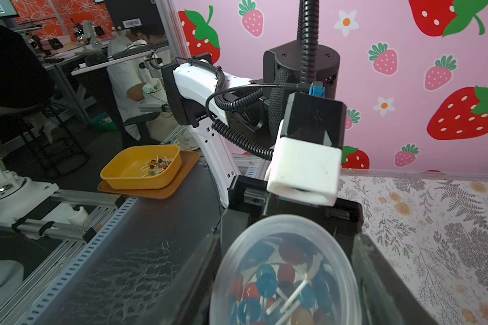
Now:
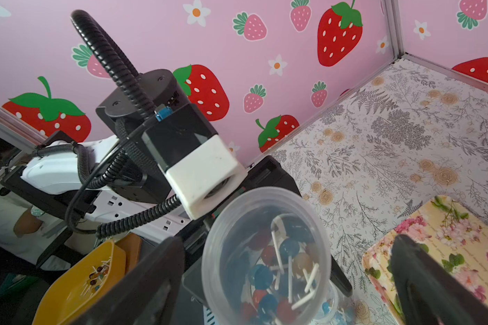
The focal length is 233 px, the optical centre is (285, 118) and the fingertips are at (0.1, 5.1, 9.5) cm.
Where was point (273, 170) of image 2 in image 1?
[353, 221]
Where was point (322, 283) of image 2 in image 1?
out of view
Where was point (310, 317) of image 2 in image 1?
out of view
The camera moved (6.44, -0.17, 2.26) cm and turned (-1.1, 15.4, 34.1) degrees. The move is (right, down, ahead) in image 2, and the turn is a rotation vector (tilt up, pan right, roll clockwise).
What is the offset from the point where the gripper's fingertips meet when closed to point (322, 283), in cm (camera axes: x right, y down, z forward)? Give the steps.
Same point in image 1: out of view, so can't triangulate
Depth ~ 10.6 cm
Right of the camera ~ 1.7 cm
Down from the camera ~ 7.0 cm
Offset = (right, down, depth) - fingertips = (1.7, 7.0, 10.6) - (0.1, 5.1, 9.5) = (1.6, 1.9, 1.1) cm
Between the fingers? no
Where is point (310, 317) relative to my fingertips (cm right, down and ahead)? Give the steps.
Same point in image 1: out of view, so can't triangulate
Depth ~ 9.7 cm
Right of the camera ~ 1.1 cm
Down from the camera ~ 7.8 cm
Offset = (right, down, depth) - fingertips = (1.1, 7.8, 9.7) - (0.1, 5.1, 9.5) = (1.0, 2.7, 0.2) cm
Between the fingers? no
